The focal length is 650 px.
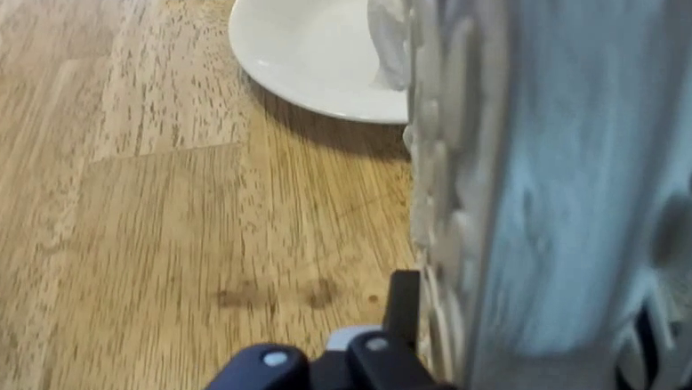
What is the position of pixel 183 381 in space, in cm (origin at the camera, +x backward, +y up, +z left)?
(-20.3, -5.8, 5.0)

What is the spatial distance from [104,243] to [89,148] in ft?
0.188

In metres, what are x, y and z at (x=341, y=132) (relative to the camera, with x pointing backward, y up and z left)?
(-0.275, 0.026, 0.002)

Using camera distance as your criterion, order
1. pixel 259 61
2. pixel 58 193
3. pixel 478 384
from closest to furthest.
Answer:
1. pixel 478 384
2. pixel 58 193
3. pixel 259 61

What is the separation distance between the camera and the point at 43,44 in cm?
34.7

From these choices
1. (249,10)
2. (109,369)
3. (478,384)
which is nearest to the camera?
(478,384)

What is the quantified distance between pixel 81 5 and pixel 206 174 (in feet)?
0.539

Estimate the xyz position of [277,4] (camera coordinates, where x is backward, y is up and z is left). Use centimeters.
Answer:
(-32.9, 9.3, 3.4)

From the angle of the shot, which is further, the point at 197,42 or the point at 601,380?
the point at 197,42

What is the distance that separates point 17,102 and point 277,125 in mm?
127

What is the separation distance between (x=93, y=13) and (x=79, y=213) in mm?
149

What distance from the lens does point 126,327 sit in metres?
0.220

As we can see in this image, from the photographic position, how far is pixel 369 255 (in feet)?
0.749

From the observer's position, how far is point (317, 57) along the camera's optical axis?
30.9cm

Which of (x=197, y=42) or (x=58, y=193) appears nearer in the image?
(x=58, y=193)

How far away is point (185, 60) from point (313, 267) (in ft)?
0.481

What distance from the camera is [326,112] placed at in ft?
0.858

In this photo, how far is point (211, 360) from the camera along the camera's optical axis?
207mm

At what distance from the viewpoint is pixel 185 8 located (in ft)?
1.172

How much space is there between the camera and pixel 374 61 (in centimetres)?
30.1

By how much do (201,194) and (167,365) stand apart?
0.245ft

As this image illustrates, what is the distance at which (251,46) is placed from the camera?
1.000ft

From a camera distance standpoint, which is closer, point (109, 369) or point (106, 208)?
point (109, 369)
